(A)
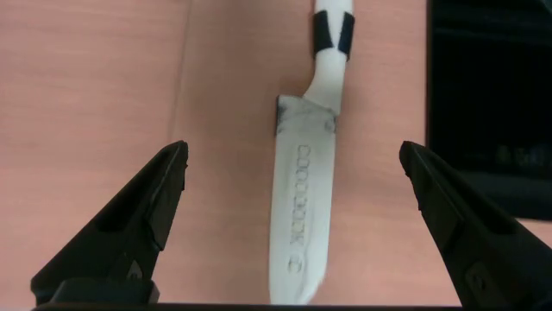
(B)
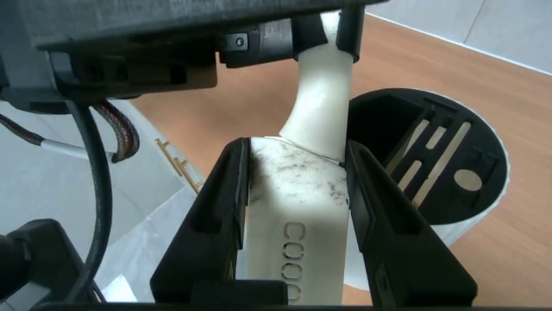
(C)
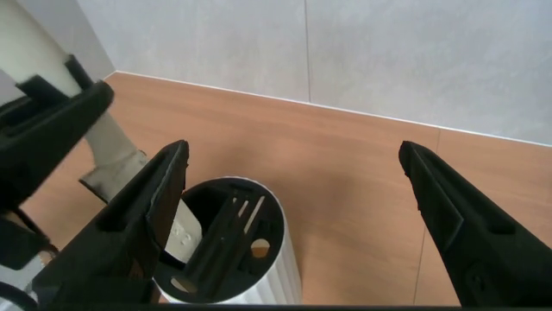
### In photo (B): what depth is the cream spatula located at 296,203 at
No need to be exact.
Somewhere near 0.12 meters.

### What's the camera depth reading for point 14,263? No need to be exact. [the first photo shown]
Point 14,263 sits about 0.21 meters away.

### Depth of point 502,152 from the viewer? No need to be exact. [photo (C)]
It's about 0.58 meters away.

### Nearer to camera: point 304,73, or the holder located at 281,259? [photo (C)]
The closer one is the holder located at 281,259.

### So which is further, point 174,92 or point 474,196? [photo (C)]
I'd go with point 174,92.

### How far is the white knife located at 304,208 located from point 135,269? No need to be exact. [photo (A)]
Around 0.15 meters, point to point.

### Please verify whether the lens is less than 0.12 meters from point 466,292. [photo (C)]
yes

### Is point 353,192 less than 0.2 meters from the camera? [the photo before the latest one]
yes

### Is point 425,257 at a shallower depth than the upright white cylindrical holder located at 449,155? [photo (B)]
yes

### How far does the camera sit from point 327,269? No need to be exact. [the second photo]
Point 327,269 sits about 0.12 meters away.

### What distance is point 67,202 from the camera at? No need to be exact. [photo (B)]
Somewhere near 1.01 meters.

